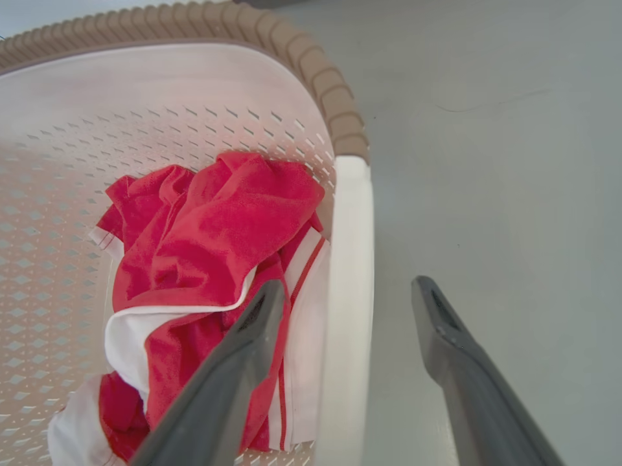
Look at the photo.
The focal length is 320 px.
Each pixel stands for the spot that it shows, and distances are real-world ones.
Pixel (x=2, y=197) and pixel (x=1, y=216) are 1.4 centimetres apart.
In terms of distance to the camera, between pixel (x=518, y=178) and pixel (x=411, y=122) the larger belongs to pixel (x=411, y=122).
Between pixel (x=518, y=178) and pixel (x=411, y=122), the distance is 8.1 centimetres.
The distance from the camera to pixel (x=1, y=216) is 22.8 centimetres.
A straight line from pixel (x=619, y=147) to pixel (x=445, y=224) would be 11.5 centimetres long.
From where the picture was taken, pixel (x=445, y=224) is about 20.5 centimetres away.
